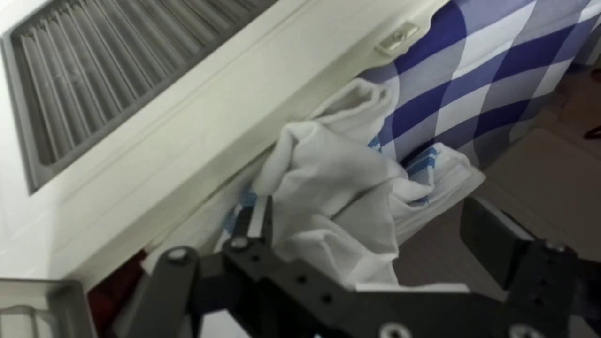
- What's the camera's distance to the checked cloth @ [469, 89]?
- 25.1 centimeters
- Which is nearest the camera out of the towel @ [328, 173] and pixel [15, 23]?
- the towel @ [328, 173]
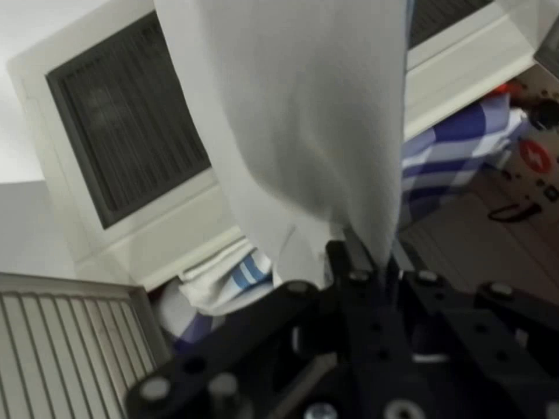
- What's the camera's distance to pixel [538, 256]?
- 55.9 centimeters
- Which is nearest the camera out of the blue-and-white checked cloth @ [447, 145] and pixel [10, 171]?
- the blue-and-white checked cloth @ [447, 145]
